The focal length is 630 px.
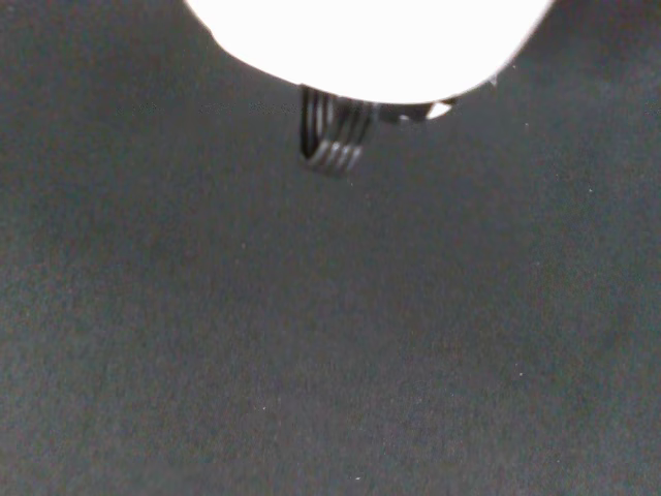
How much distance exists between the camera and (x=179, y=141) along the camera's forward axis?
0.815 feet

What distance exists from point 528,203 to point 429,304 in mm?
54

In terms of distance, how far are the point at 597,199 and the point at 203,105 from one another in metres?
0.156

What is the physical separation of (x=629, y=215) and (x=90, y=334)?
212 millimetres

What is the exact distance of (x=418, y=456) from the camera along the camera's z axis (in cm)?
24.1

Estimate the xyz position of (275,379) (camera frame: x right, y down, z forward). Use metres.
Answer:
(-0.022, 0.051, 0.244)

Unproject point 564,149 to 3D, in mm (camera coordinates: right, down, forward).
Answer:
(88, -38, 243)

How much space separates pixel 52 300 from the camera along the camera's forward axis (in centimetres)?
24.8

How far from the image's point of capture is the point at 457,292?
0.243 metres

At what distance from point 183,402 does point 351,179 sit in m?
0.108

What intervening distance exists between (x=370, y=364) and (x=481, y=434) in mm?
49

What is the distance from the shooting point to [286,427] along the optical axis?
0.243 metres

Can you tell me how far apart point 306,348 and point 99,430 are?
8.5cm

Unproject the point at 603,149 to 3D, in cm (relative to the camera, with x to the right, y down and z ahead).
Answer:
(10.3, -3.8, 24.2)

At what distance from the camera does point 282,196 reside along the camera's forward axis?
24.6 cm

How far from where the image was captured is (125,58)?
0.250 meters

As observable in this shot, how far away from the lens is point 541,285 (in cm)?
24.1

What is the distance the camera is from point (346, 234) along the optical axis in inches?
9.64
